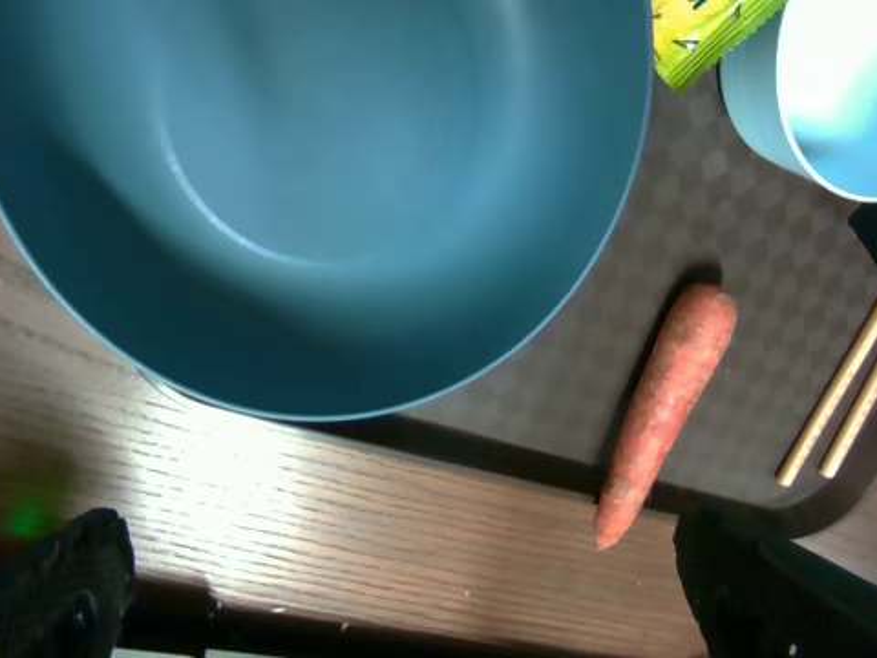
Q1. vertical gripper-frame offset to the yellow-green snack packet? [centimetres] Tell me briefly.
A1. Approximately 7.7 cm up.

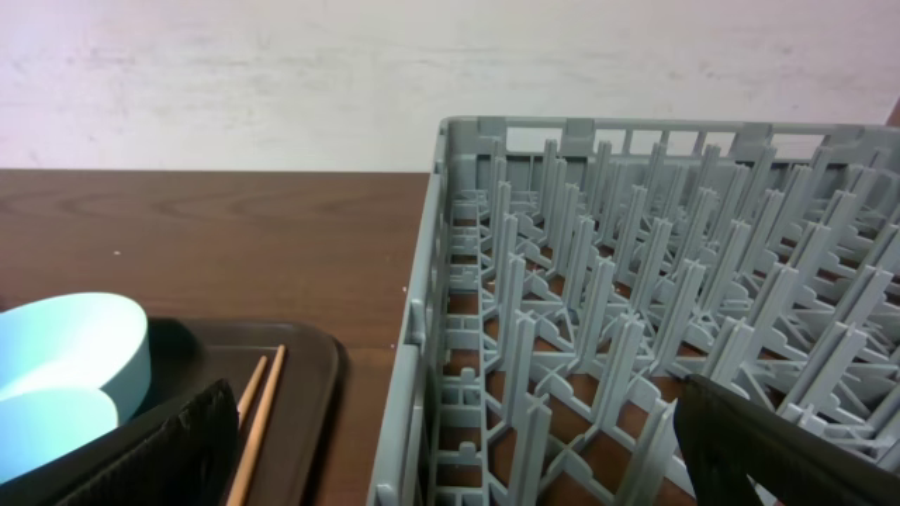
Q2. vertical gripper-frame offset to the light-blue bowl at (x=54, y=419)? [centimetres] Tell me briefly.
A2. Approximately 7.5 cm down.

